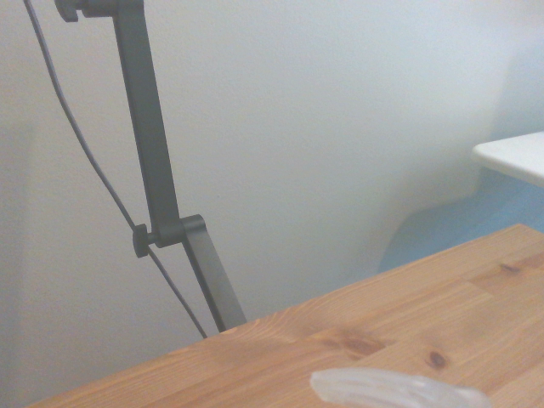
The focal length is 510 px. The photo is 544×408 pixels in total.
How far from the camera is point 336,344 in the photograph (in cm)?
42.0

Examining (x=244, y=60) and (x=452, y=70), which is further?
(x=452, y=70)

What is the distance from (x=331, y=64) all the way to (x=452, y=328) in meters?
0.423

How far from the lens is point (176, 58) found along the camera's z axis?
60.3 centimetres

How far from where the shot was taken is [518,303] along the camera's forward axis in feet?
1.604

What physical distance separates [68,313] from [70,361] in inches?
3.23

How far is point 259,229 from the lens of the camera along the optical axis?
31.40 inches

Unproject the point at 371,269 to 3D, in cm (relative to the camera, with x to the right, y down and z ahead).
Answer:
(20.1, 11.6, 100.5)

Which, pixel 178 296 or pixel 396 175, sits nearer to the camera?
pixel 178 296

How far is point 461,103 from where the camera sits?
3.034 feet

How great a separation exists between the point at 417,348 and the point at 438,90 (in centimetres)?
57.8

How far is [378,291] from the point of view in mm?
490

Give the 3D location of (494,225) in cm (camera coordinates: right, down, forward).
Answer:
(51.2, 3.6, 117.8)

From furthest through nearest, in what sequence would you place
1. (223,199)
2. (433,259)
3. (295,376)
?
1. (223,199)
2. (433,259)
3. (295,376)

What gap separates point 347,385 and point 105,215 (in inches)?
15.40

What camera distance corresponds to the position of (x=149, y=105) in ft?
1.517

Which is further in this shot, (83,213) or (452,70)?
(452,70)

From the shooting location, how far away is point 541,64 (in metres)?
1.003

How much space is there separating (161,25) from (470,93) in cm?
59.4

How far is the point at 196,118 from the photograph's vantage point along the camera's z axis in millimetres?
653

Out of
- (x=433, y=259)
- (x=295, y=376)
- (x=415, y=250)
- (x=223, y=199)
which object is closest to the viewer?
(x=295, y=376)

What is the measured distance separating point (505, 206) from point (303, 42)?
713 mm

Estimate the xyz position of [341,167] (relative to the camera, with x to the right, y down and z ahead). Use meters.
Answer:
(0.117, -0.070, 0.833)
